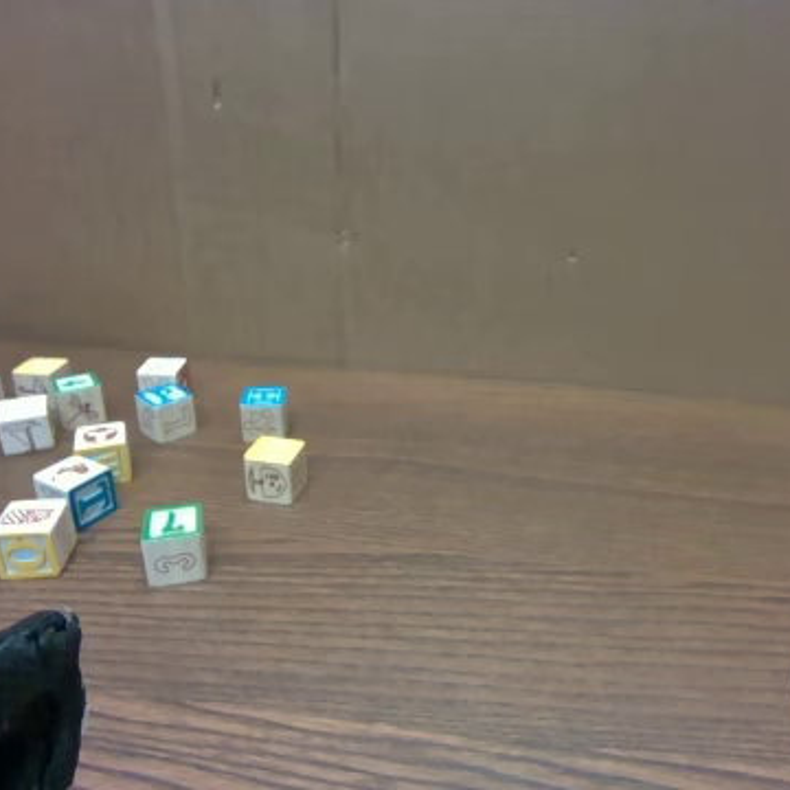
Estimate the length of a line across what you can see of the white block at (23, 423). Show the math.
True span ≈ 3.8 cm
Opposite edges: (18, 397), (29, 451)
Span in the image = √((29 - 18)² + (451 - 397)²) = 55 px
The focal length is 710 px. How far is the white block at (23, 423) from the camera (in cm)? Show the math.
Depth = focal length × true span / span in the image = 710 × 3.8 / 55 = 49.1 cm
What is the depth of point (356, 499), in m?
0.459
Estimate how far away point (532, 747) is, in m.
0.298
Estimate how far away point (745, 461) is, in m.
0.523
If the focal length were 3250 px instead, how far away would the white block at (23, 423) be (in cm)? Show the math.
Depth = focal length × true span / span in the image = 3250 × 3.8 / 55 = 224.5 cm
